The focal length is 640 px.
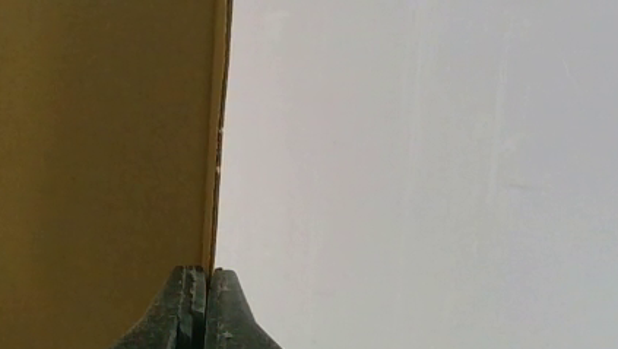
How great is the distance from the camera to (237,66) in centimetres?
55.2

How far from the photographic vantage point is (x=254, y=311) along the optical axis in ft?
1.891

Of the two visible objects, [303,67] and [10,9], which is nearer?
[10,9]

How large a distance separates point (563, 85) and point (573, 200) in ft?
0.303

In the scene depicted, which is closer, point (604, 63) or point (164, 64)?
point (164, 64)

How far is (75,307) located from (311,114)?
0.397m

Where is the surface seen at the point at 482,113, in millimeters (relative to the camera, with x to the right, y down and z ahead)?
(139, -49, 536)

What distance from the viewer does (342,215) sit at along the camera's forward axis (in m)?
0.558

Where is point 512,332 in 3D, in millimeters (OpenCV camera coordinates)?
(170, 134, 555)

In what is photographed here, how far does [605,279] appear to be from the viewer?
540 mm

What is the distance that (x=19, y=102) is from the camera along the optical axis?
6.73 inches

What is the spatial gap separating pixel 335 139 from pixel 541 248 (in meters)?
0.191

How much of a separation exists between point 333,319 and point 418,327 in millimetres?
73

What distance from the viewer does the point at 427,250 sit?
554mm

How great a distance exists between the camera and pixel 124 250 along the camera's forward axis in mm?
166

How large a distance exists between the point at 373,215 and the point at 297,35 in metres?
0.166

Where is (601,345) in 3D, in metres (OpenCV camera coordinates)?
(0.239, 0.141, 0.547)

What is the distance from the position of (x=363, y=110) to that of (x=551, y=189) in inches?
6.45

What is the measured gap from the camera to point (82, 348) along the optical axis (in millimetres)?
169

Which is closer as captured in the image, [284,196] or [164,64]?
[164,64]

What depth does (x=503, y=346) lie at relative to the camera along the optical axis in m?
0.557
